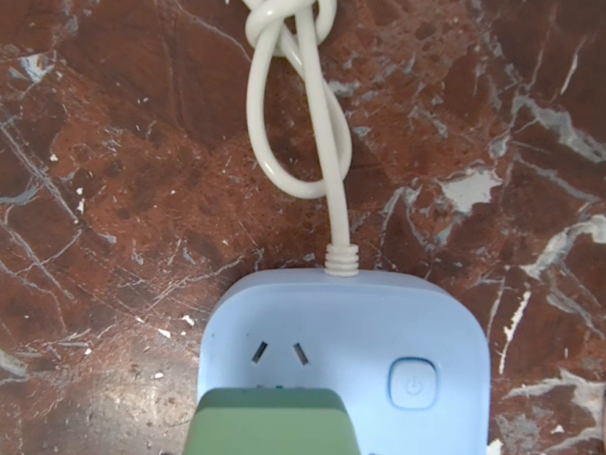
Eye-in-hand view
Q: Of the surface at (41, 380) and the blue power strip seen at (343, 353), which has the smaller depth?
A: blue power strip seen at (343, 353)
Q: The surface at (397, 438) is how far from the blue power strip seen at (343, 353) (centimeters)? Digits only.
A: 3
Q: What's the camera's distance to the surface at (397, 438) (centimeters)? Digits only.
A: 14
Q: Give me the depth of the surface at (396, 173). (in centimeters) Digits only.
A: 16
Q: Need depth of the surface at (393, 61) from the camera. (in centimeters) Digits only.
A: 16
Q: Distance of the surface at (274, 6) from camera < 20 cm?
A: Yes
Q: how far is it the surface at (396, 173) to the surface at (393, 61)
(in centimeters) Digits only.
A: 4
